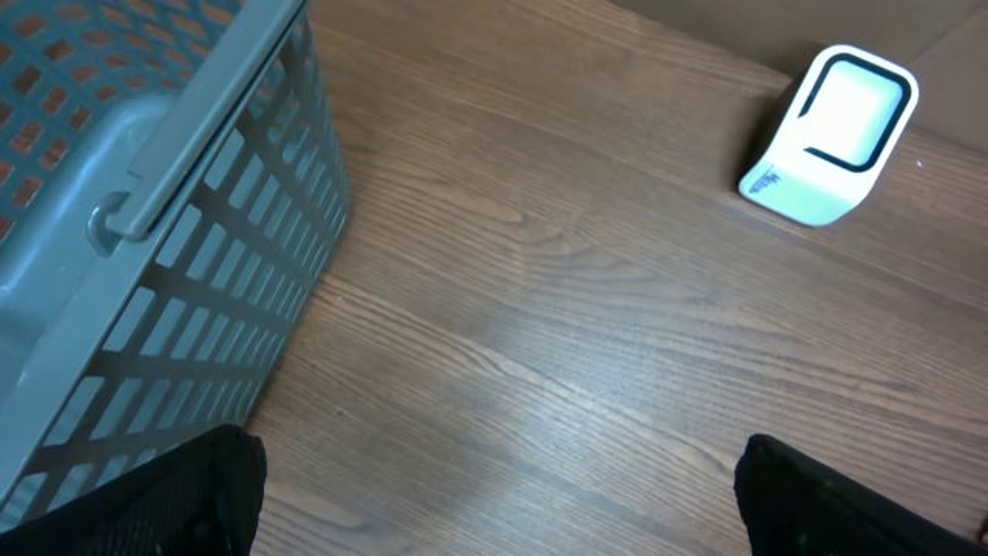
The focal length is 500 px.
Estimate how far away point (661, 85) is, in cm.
49.5
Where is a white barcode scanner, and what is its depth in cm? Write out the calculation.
Location: (814, 172)
Edge pixels: (785, 113), (884, 163)
Apparent size = √((884 − 785)² + (163 − 113)²) = 111 px
Physical size ≈ 8.9 cm
Depth = focal length × physical size / apparent size = 500 × 8.9 / 111 = 40.1 cm
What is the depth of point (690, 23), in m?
0.504
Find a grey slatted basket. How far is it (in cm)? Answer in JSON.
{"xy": [176, 195], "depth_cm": 16.2}
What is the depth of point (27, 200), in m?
0.392
